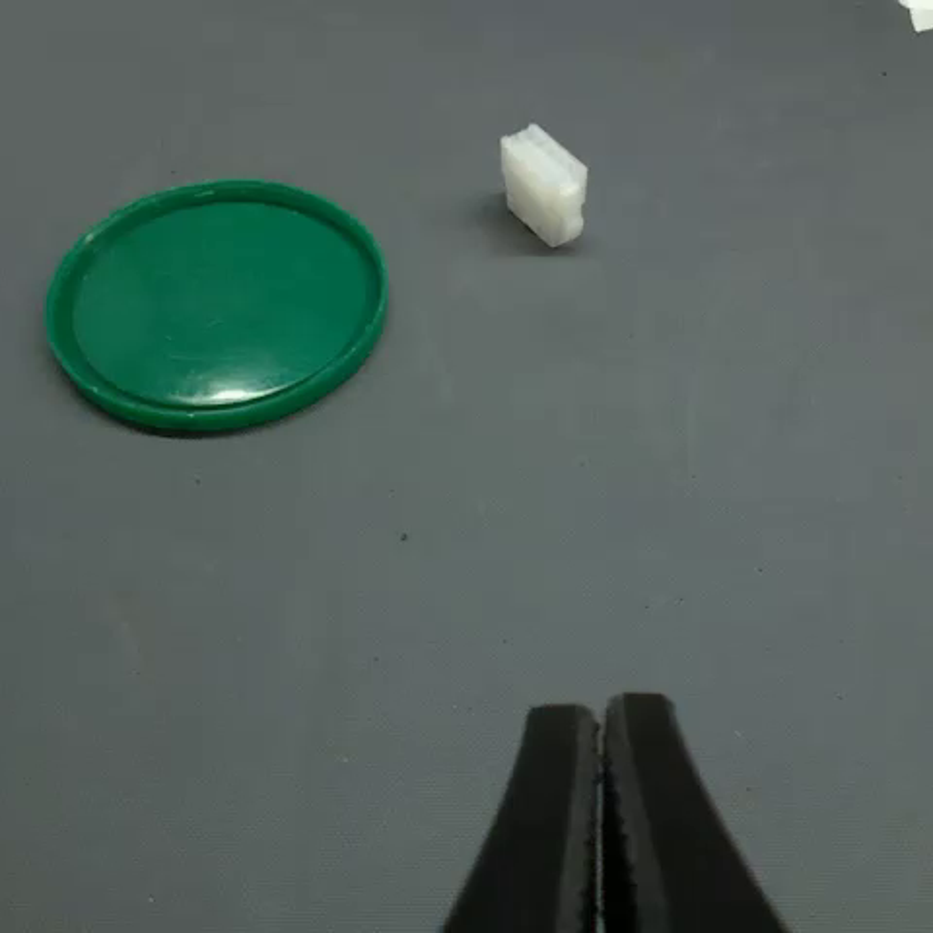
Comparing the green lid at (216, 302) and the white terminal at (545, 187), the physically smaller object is the white terminal.
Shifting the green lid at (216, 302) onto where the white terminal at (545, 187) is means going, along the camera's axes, 88 mm to the right, 33 mm up and 7 mm forward.
